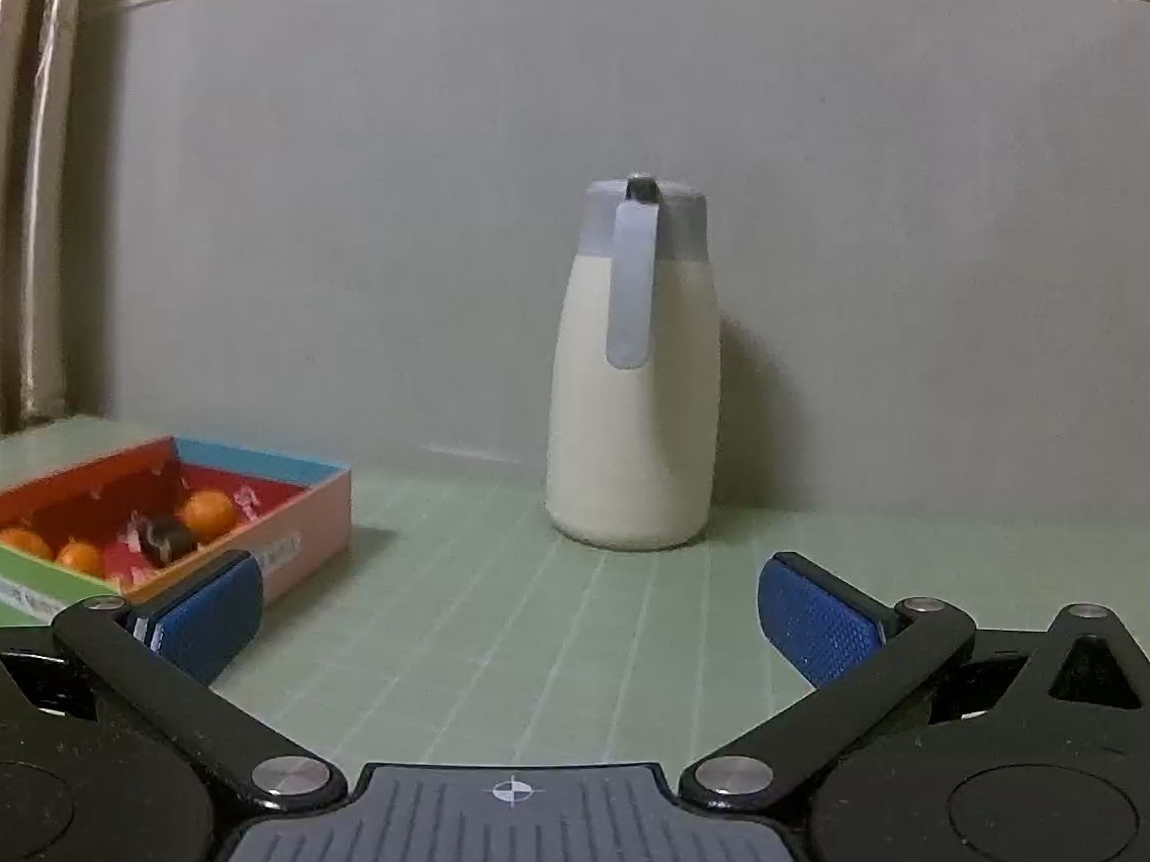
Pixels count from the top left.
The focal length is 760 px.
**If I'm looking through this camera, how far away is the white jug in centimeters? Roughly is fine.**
47 centimeters.

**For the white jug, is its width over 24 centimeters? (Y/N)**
N.

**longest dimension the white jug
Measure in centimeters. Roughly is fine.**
26 centimeters.

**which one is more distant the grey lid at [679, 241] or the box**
The grey lid.

